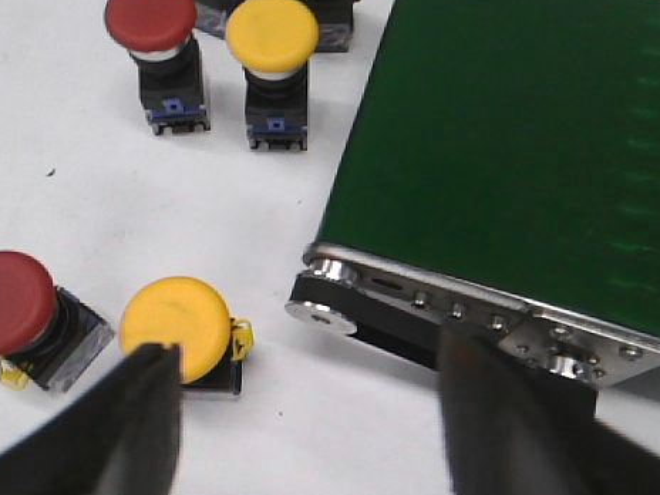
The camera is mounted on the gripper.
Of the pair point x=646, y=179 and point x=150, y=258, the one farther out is point x=150, y=258.
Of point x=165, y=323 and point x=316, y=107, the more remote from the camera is point x=316, y=107.
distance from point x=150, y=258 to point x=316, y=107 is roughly 11.4 centimeters
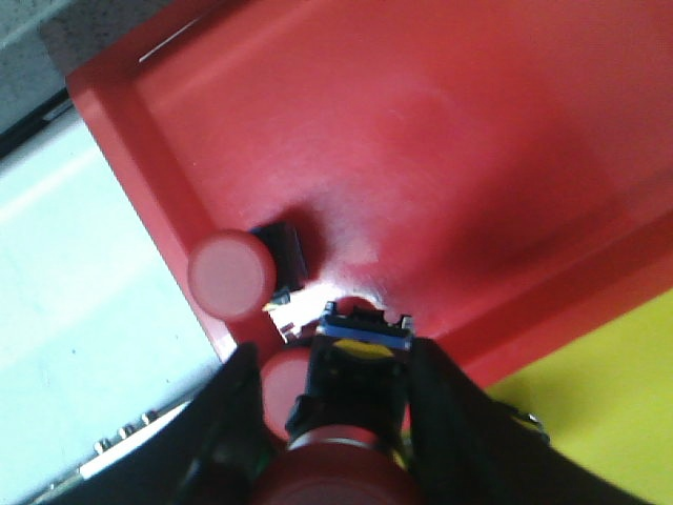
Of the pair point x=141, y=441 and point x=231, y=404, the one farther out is point x=141, y=441.
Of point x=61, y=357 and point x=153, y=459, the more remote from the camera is point x=61, y=357.
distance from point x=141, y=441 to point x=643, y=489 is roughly 24.8 centimeters
